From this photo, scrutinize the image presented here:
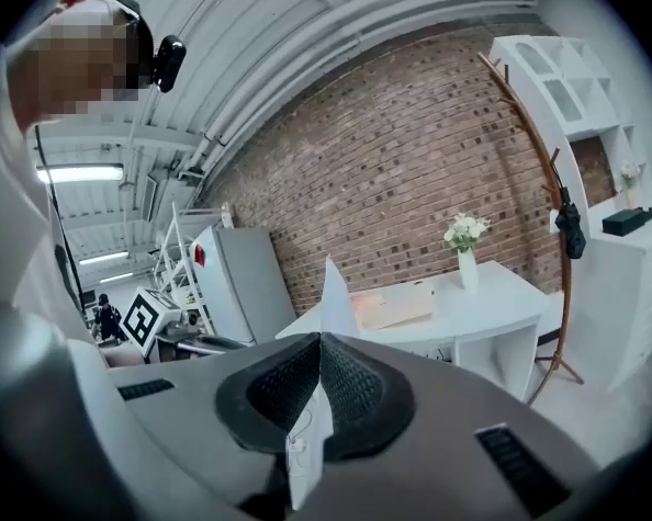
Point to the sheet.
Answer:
(336,302)

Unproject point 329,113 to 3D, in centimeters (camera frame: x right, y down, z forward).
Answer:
(3.7, -116.8, 105.0)

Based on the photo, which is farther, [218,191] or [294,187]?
[218,191]

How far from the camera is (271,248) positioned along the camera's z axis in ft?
4.845

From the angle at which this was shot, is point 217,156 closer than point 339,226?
No

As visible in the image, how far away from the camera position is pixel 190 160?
1472mm

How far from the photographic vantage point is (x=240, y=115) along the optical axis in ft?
3.672

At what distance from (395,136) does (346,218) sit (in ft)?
2.182

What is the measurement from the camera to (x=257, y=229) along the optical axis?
4.562ft

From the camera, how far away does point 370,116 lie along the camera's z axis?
92.7 centimetres

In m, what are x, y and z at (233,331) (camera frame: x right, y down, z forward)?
(-0.707, 0.552, 1.117)

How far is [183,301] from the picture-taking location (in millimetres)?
1558

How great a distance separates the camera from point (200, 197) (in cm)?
222.6

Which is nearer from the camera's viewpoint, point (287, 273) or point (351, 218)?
point (351, 218)

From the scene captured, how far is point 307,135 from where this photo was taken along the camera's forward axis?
1178 millimetres

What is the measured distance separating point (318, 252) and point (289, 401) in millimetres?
1280

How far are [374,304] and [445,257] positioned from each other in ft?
1.781

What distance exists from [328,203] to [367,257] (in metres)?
0.497
